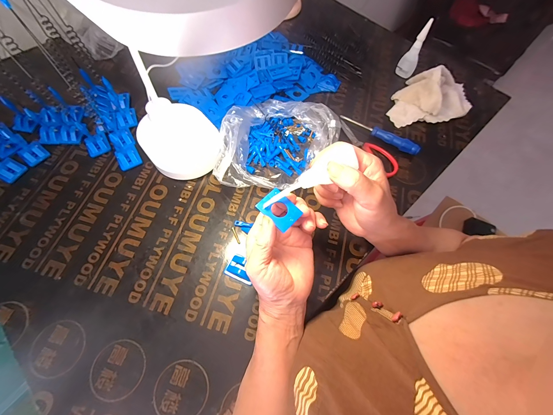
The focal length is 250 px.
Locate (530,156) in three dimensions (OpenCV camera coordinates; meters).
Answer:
(1.519, -0.307, 1.472)

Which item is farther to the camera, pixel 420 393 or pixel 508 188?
pixel 508 188

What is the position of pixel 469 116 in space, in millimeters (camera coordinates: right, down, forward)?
(381, -179, 487)

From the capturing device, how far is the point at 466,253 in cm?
26.4

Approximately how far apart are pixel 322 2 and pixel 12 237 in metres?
0.846

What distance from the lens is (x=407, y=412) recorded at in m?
0.158

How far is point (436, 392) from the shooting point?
0.515 feet

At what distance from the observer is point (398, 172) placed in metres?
0.430

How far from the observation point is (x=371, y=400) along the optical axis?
0.578ft

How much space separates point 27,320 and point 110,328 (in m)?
0.109

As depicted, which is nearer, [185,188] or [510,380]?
[510,380]

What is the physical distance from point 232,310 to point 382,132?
394 millimetres

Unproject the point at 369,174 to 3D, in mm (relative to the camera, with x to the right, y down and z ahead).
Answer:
(101, -35, 266)

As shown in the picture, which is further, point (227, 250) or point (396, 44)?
point (396, 44)

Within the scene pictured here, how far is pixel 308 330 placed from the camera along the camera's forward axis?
0.287 meters

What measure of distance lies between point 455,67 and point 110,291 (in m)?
2.154

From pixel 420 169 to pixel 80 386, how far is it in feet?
1.896

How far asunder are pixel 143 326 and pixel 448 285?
1.161 ft

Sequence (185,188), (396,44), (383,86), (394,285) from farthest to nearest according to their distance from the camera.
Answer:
(396,44) → (383,86) → (185,188) → (394,285)

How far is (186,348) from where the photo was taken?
0.309 m

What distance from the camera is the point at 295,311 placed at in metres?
0.278

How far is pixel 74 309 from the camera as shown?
0.325 metres

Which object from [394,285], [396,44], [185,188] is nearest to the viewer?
[394,285]
